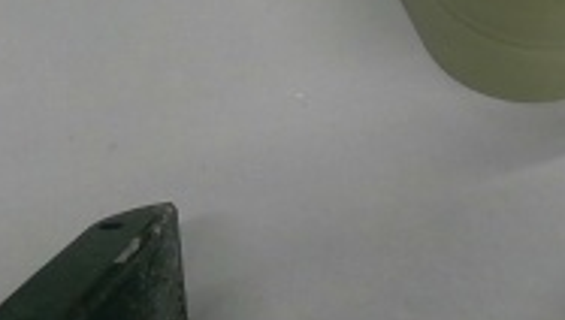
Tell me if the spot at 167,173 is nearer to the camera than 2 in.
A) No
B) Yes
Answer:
A) No
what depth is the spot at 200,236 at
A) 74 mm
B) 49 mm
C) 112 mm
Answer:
C) 112 mm
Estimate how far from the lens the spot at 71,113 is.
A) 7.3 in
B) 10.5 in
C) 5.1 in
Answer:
C) 5.1 in
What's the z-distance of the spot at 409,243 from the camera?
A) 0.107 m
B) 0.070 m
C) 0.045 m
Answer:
A) 0.107 m
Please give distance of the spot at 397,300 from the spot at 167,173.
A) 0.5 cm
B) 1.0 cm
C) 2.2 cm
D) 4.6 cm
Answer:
D) 4.6 cm
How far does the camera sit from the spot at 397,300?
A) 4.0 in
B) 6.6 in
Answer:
A) 4.0 in
